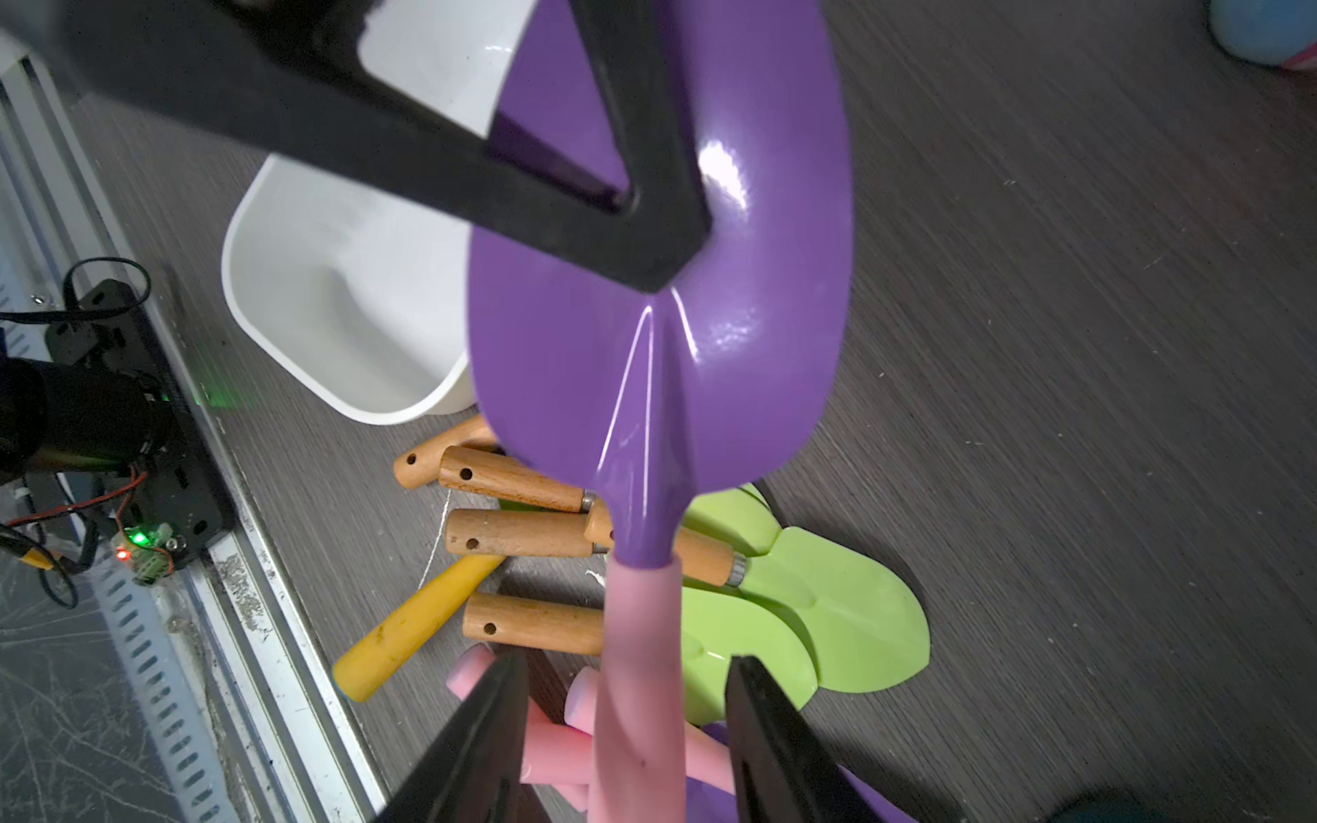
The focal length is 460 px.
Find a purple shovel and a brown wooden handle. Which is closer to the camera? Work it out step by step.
Purple shovel: at (656, 398), depth ~ 9.4 cm
Brown wooden handle: at (532, 624), depth ~ 24.6 cm
Depths: 9.4 < 24.6
Closer: purple shovel
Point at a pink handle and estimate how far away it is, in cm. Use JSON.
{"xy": [555, 756], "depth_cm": 22.3}
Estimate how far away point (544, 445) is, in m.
0.101
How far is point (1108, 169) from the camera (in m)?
0.249
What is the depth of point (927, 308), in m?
0.257
